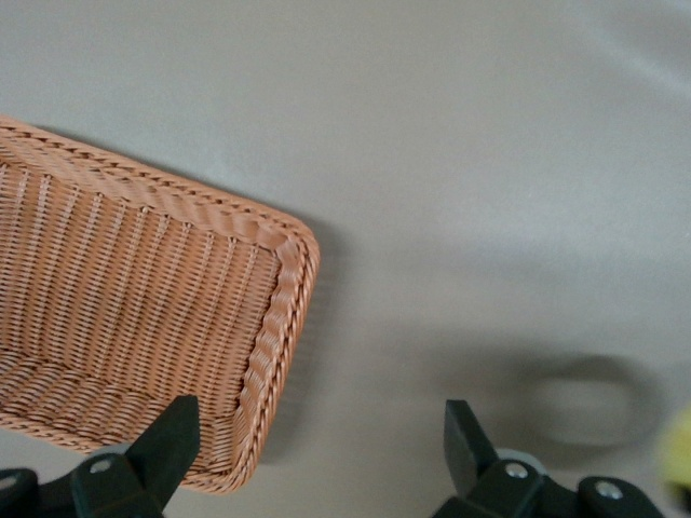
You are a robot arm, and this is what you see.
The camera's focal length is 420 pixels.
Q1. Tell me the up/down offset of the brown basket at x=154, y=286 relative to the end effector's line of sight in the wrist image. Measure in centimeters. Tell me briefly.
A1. About 2.1 centimeters up.

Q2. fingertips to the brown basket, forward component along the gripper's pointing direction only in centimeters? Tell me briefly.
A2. 23.1 centimeters along the approach axis.

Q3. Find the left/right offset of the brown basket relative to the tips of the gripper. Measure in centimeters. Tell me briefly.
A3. Something like 17.3 centimeters to the left.

